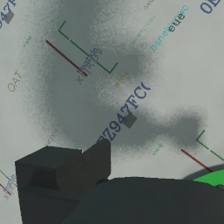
<question>Estimate how far pixel column 23, row 118 lies from pixel column 90, row 124 in the physical scene. In centimeters, please. Number only.</question>
<answer>7.2</answer>
<question>I'd like the distance from the camera to pixel column 153, row 166. In centimeters, please. Number only.</question>
<answer>25.3</answer>
<question>what depth is pixel column 90, row 124 at
In centimeters, please. Number only.</question>
<answer>26.2</answer>
<question>How far off is pixel column 118, row 51 from pixel column 153, row 166, in centimeters? Number only.</question>
<answer>10.7</answer>
<question>For this image, determine the depth of pixel column 118, row 51. In centimeters, please. Number only.</question>
<answer>24.5</answer>
<question>How far away does pixel column 59, row 83 sit from the point where this was shot, in centimeters? Number only.</question>
<answer>26.4</answer>
